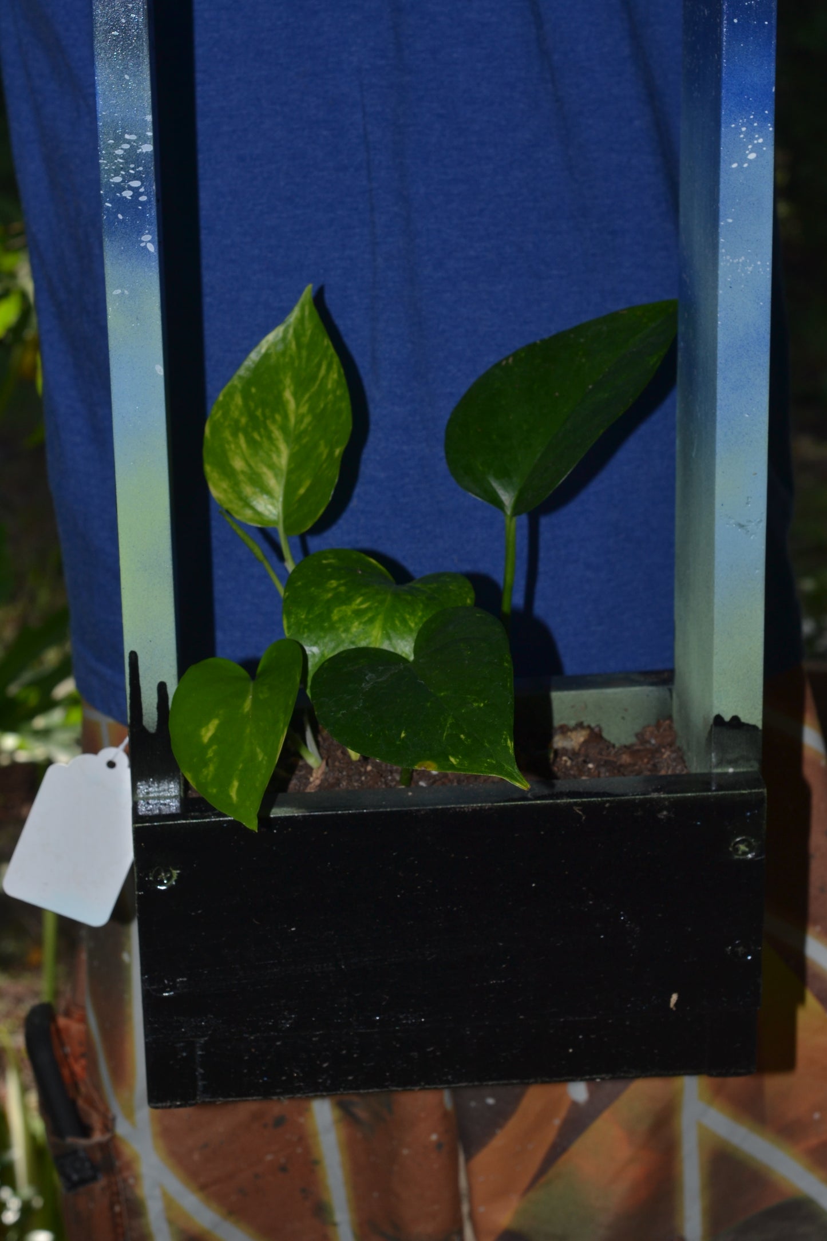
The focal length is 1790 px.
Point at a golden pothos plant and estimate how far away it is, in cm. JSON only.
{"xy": [345, 596], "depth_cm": 64.3}
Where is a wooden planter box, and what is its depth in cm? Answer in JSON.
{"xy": [455, 931], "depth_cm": 62.7}
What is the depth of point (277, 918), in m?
0.62
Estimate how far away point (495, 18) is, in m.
0.74
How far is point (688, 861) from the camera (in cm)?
62.3
